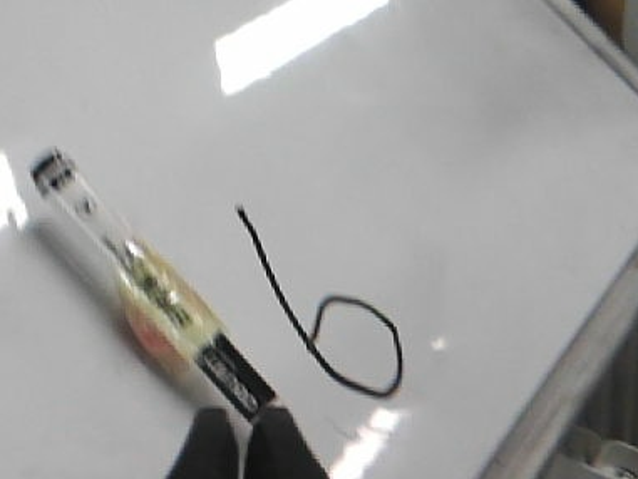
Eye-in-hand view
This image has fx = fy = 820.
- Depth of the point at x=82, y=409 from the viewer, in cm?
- 25.9 centimeters.
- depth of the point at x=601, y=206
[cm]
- 45.5 centimeters.
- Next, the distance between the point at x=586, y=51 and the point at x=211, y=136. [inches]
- 11.4 inches.
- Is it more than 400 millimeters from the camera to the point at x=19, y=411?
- No.
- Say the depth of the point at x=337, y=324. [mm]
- 327 millimeters.
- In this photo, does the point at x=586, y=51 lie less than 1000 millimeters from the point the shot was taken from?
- Yes.
